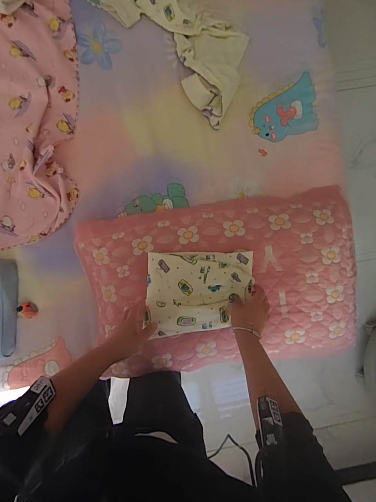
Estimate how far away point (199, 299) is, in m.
0.62
